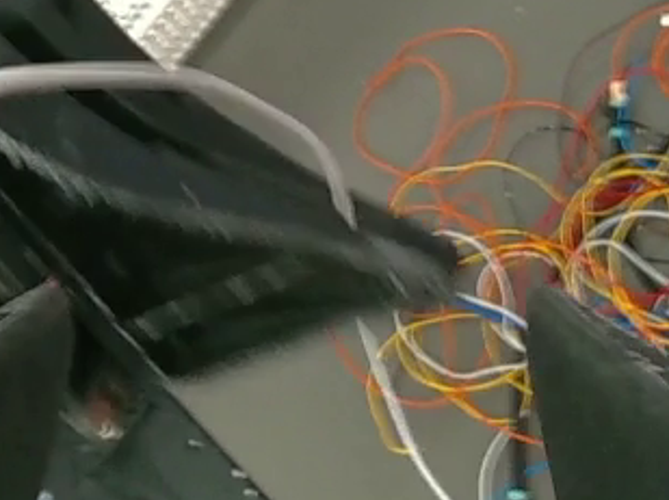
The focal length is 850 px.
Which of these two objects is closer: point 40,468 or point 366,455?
point 40,468

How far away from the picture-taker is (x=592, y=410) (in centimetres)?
11.8

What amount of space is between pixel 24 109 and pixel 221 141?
4.6 cm

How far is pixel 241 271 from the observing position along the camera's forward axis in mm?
200

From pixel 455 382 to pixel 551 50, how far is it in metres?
0.242

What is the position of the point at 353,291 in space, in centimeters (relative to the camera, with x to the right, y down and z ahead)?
(0.5, 0.9, 20.2)

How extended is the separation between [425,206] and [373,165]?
2.06 inches

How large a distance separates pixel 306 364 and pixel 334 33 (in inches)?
10.21

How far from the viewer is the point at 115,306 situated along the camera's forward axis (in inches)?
8.04

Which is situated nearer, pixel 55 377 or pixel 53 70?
pixel 55 377

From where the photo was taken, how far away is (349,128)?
632 mm

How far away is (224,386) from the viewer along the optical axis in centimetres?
60.7

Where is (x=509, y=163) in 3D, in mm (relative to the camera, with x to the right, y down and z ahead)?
(120, -60, 583)

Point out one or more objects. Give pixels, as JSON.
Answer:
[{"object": "white cable", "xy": [120, 76]}]

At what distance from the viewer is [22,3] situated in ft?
0.596

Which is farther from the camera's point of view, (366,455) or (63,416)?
(366,455)

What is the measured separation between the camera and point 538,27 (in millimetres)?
605

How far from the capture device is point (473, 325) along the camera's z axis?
1.836 feet
